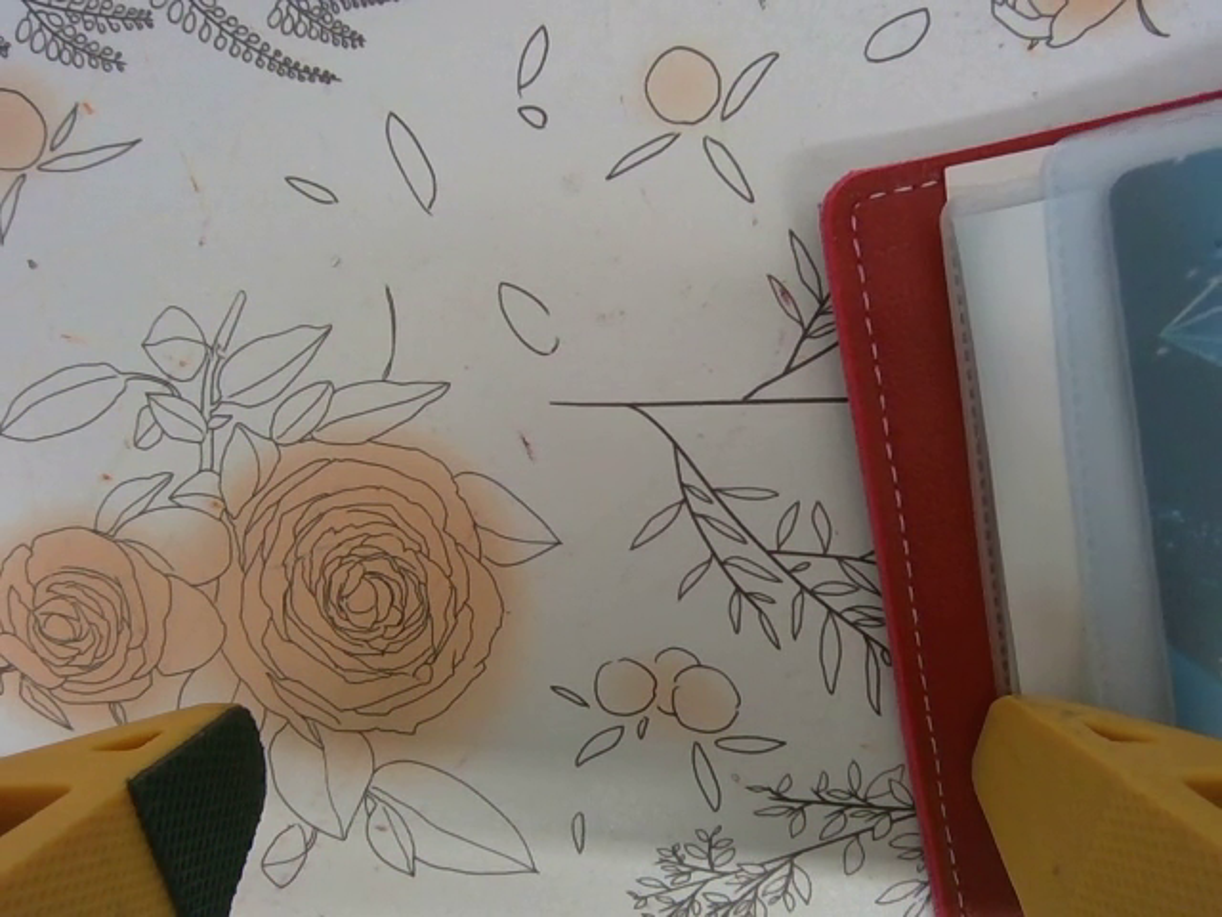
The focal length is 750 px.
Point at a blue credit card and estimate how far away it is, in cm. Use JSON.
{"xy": [1169, 201], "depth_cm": 8.0}
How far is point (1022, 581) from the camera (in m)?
0.089
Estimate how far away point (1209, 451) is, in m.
0.081
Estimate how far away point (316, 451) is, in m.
0.100
